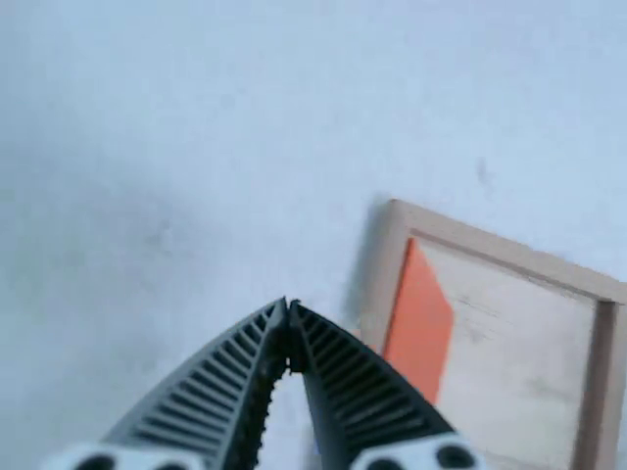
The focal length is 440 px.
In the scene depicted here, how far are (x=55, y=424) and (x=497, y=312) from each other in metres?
0.17

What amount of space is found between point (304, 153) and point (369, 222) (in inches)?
1.54

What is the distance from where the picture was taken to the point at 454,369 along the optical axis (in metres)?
0.18

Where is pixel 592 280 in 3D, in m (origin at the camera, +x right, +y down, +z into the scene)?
(0.128, 0.019, 0.204)

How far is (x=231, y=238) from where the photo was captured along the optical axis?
0.17 m

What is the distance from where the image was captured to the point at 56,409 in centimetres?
14.4

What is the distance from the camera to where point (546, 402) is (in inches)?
7.46

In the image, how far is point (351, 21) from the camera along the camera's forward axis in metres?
0.20

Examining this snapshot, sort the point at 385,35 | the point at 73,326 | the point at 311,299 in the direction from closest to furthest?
the point at 73,326
the point at 311,299
the point at 385,35

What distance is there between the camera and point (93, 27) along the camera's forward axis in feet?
0.55

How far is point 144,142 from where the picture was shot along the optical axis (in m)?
0.17

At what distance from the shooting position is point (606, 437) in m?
0.20

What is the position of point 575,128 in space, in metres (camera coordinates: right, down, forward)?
(0.128, -0.054, 0.218)

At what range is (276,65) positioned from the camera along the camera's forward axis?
18.3 cm

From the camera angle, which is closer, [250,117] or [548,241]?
[250,117]

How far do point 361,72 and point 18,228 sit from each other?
0.14m

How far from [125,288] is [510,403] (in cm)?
15.9

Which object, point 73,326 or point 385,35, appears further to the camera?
point 385,35

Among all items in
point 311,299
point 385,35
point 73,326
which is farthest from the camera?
point 385,35

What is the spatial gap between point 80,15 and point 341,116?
4.18 inches

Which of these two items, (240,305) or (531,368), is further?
(531,368)

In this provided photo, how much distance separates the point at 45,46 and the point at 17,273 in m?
0.08

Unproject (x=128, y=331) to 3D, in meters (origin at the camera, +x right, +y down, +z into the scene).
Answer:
(-0.064, 0.032, 0.153)
